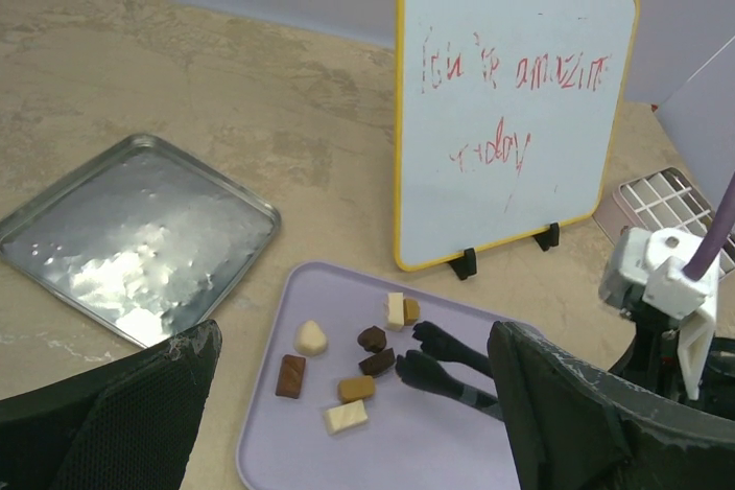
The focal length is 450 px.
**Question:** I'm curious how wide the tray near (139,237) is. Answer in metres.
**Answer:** Approximately 0.191 m

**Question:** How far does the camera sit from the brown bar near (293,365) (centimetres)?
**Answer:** Approximately 39.5 cm

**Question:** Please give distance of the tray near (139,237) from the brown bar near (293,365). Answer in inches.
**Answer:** Approximately 7.5 in

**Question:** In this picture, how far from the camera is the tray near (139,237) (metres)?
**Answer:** Approximately 0.419 m

